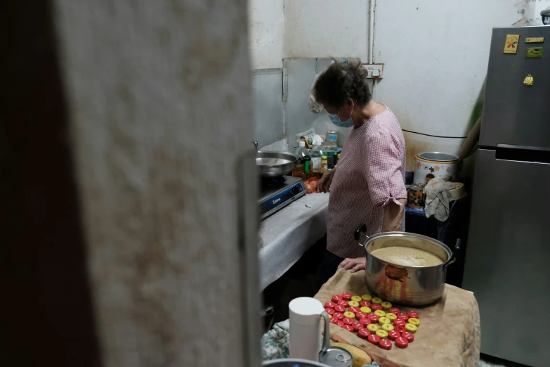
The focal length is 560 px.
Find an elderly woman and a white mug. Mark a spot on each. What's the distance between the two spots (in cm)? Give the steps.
Elderly woman: at (359, 167), depth ≈ 226.0 cm
White mug: at (308, 328), depth ≈ 150.6 cm
Offset in the image plane ≈ 51.6 cm
Depth offset = 226.0 − 150.6 = 75.4 cm
Straight-line distance = √(offset in the image plane² + depth offset²) = √(51.6² + 75.4²) = 91.4 cm
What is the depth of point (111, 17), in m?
0.745
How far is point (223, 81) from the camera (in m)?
0.796
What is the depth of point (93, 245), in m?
0.753
